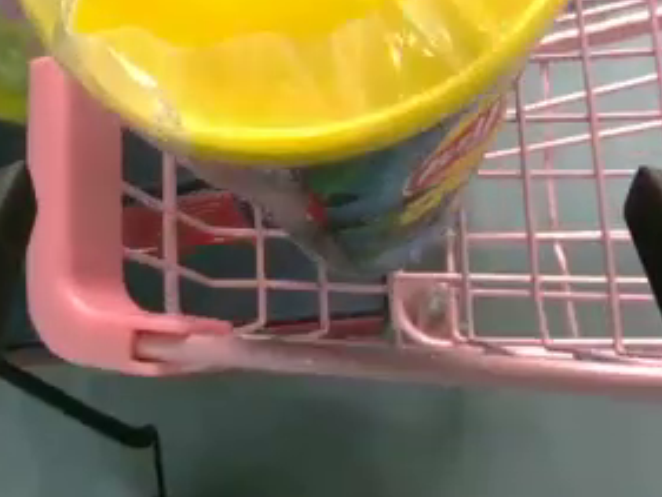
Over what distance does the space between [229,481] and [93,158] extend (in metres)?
0.809

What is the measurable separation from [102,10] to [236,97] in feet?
0.055

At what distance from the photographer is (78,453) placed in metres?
0.927

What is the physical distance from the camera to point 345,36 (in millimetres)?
78

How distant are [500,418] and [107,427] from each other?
0.432 meters

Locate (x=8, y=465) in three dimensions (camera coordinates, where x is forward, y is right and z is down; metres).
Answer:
(0.951, -0.407, 0.274)

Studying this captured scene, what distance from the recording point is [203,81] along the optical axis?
7.8cm

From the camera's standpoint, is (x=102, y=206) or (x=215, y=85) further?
(x=102, y=206)

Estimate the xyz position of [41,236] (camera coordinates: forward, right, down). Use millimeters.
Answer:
(181, -70, -3)

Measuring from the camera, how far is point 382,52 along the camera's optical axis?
0.256 feet

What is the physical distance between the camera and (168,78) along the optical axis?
7.8 centimetres

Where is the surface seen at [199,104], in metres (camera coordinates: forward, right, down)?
(0.079, -0.014, -0.015)

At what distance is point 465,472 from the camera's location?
0.879m

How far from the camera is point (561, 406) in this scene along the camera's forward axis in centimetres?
86.5

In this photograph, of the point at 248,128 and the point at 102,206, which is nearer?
the point at 248,128

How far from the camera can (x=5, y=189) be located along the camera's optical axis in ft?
0.359

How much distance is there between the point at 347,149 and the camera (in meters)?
0.081

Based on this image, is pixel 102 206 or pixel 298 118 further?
pixel 102 206

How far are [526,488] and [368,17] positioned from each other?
0.860 metres
